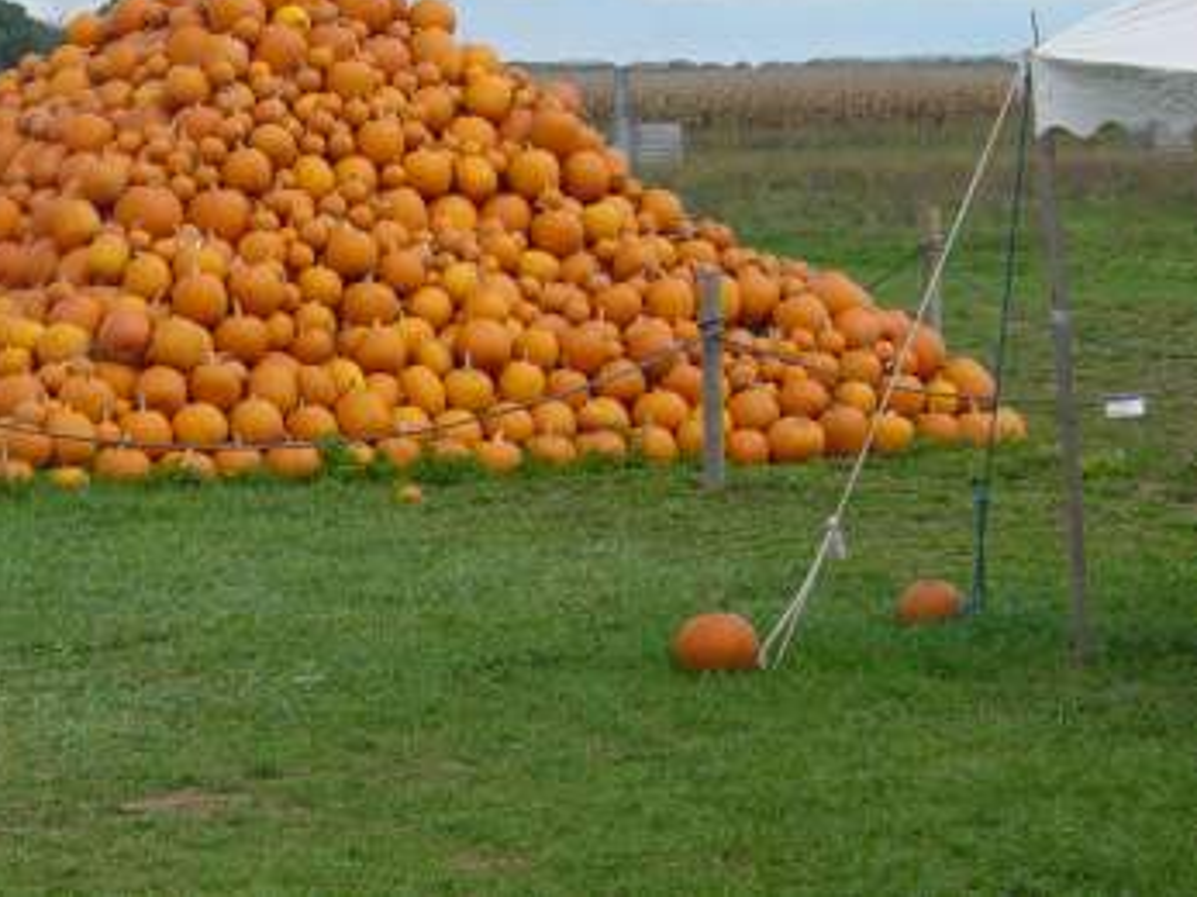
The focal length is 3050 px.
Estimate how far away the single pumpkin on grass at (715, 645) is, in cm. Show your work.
Edge pixels: (671, 641), (760, 641)
Physical span ~ 30.8 cm
Apparent span = 760 - 671 = 89 px
Depth = focal length * physical span / apparent span = 3050 * 30.8 / 89 = 1055.5 cm
